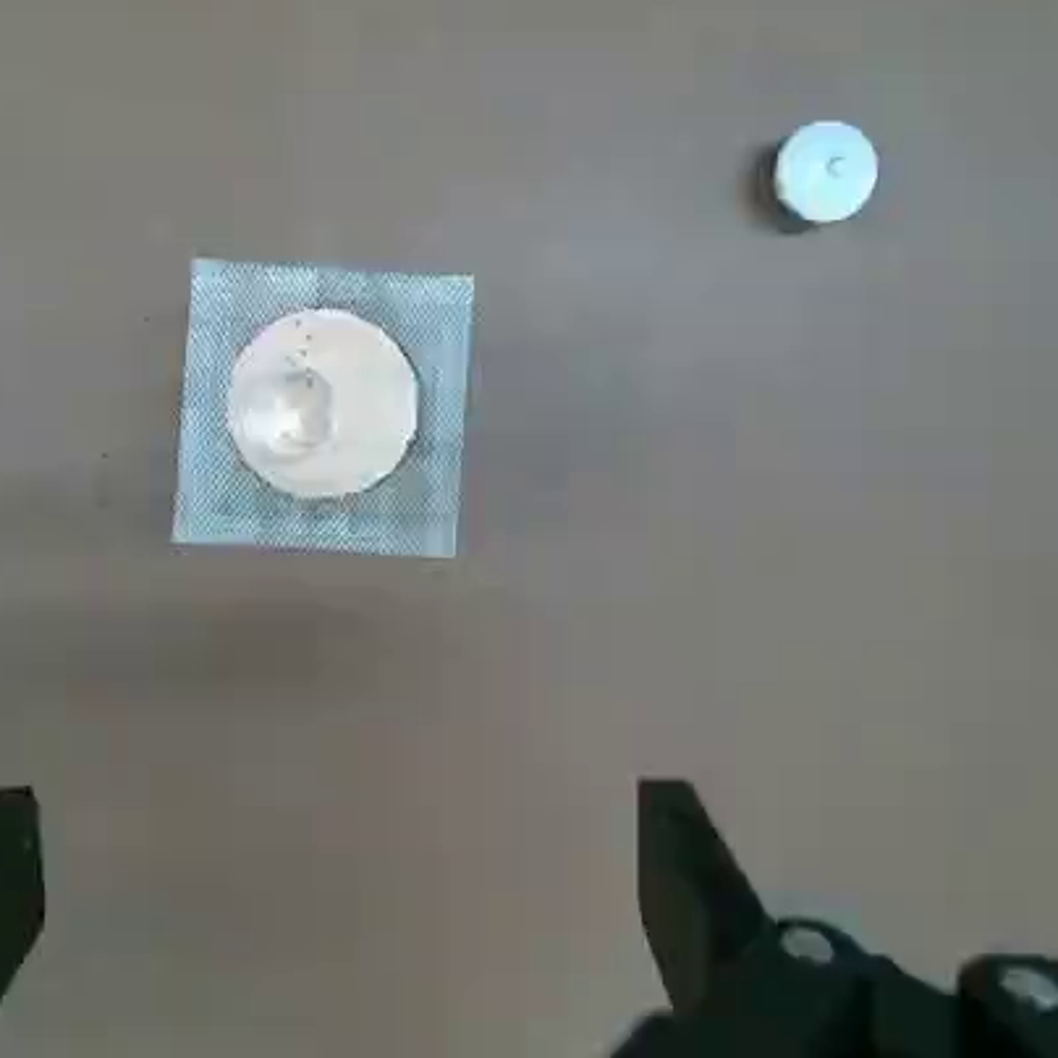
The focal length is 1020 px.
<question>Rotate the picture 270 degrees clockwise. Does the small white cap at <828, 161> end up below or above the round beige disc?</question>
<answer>above</answer>
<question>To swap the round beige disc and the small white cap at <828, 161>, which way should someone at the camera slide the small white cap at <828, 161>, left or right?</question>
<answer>left</answer>
